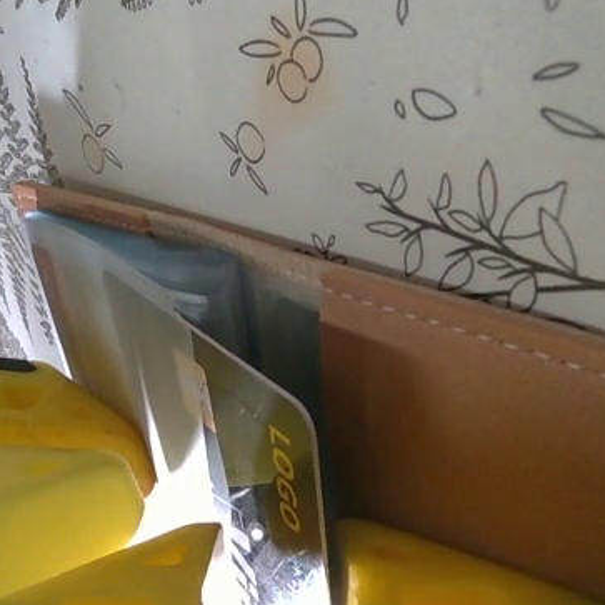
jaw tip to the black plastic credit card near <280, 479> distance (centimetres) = 1.6
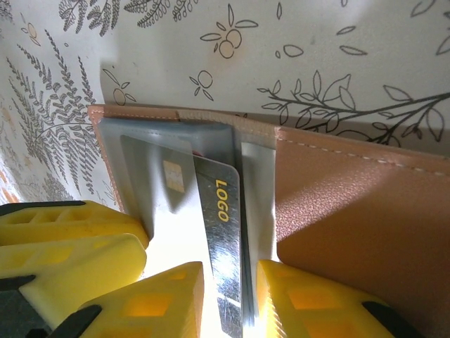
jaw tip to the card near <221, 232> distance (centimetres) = 1.4
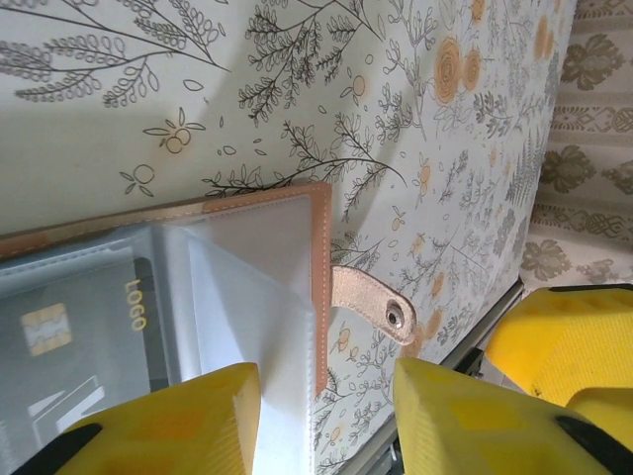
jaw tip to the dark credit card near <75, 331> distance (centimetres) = 6.2
